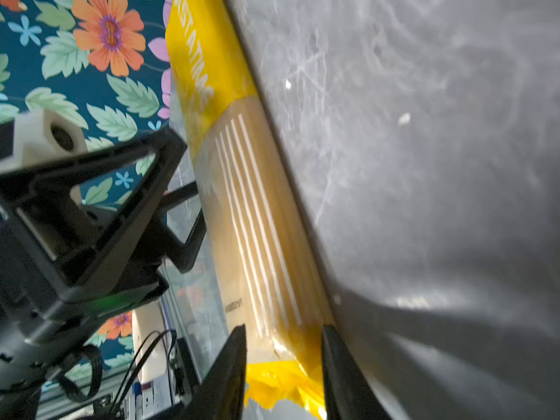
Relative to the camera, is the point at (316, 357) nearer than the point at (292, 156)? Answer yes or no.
Yes

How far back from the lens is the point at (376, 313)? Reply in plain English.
The photo places the point at (376, 313) at a depth of 9.3 cm.

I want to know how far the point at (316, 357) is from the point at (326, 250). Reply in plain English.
The point at (326, 250) lies at a distance from the point at (316, 357) of about 4.3 cm.

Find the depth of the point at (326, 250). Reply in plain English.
In camera coordinates, the point at (326, 250) has a depth of 11.2 cm.

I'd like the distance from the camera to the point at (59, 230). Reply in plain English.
The range from the camera to the point at (59, 230) is 10.6 cm.

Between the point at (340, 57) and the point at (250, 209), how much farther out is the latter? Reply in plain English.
The difference in camera distance, the point at (250, 209) minus the point at (340, 57), is 2.4 cm.

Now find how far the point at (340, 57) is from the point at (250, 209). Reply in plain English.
The direct distance between the point at (250, 209) and the point at (340, 57) works out to 7.7 cm.

